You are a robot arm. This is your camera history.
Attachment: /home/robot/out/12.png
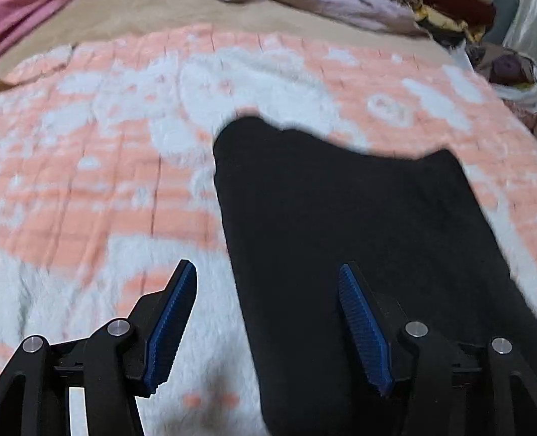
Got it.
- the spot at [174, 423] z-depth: 5.7 inches.
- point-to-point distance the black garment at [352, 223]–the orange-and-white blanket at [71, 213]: 8.2 inches.
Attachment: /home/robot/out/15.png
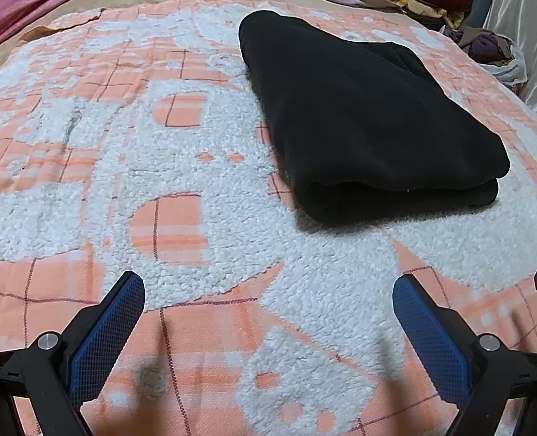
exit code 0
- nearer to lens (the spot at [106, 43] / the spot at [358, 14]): The spot at [106, 43].
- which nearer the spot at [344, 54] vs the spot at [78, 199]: The spot at [78, 199].
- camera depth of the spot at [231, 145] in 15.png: 9.0 inches.
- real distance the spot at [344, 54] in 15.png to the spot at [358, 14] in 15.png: 20.8 inches.
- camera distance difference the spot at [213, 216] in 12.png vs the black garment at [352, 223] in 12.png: 1.9 inches.
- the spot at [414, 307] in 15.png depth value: 3.8 inches.
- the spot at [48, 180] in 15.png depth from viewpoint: 7.1 inches.
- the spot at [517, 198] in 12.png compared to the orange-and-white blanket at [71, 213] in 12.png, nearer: The orange-and-white blanket at [71, 213] in 12.png.
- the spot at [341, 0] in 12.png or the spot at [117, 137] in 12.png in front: The spot at [117, 137] in 12.png.
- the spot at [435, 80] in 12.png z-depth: 18.8 inches.
